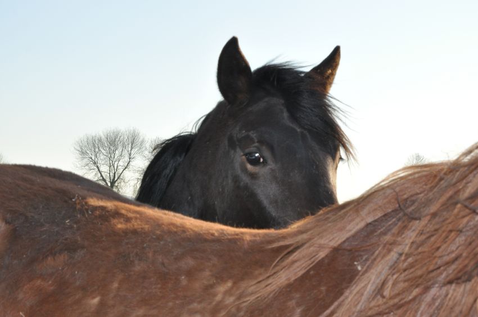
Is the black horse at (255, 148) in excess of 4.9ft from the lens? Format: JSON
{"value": true}
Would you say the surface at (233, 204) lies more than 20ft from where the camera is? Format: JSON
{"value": false}
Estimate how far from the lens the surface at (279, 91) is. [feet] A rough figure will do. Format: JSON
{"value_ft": 8}
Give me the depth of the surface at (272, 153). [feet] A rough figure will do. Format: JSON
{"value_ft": 7}
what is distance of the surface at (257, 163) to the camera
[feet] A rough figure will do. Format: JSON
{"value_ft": 7}
